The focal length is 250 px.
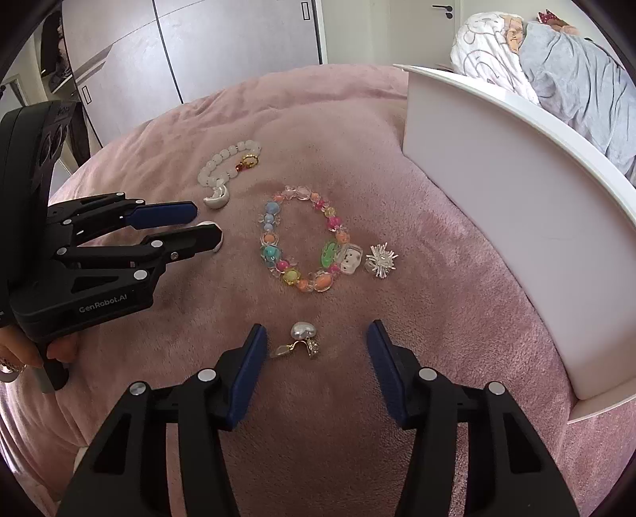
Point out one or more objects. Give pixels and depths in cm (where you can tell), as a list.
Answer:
- spiky silver charm [381, 260]: 14.4 cm
- wardrobe [198, 44]
- box wall [516, 199]: 10.9 cm
- pearl earring [301, 339]: 12.1 cm

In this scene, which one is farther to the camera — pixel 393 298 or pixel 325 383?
pixel 393 298

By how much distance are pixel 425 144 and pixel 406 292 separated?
0.141m

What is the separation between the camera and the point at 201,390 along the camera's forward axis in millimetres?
65

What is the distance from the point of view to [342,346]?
0.386 ft

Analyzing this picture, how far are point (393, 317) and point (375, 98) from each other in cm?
35.3

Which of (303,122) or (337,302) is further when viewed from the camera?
(303,122)

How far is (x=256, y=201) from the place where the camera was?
18.4 cm

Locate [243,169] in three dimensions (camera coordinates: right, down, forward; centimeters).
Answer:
(-7.1, -9.1, 21.3)

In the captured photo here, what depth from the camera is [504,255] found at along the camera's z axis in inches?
5.31

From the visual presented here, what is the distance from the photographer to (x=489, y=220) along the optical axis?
0.464ft

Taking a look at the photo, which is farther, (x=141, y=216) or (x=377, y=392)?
(x=141, y=216)

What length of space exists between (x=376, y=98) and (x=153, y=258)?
37.5 centimetres

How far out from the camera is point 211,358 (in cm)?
11.6

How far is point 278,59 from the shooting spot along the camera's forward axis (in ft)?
3.567

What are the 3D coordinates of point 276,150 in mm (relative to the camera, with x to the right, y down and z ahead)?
(-42, -115, 224)

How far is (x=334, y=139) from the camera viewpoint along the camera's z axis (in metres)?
0.227

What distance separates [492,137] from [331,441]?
0.188 metres
